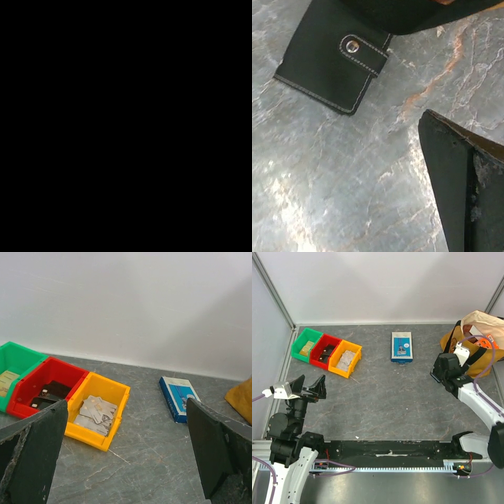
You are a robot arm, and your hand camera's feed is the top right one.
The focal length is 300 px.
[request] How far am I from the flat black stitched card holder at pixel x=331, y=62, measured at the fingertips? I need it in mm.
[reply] It measures 105 mm.
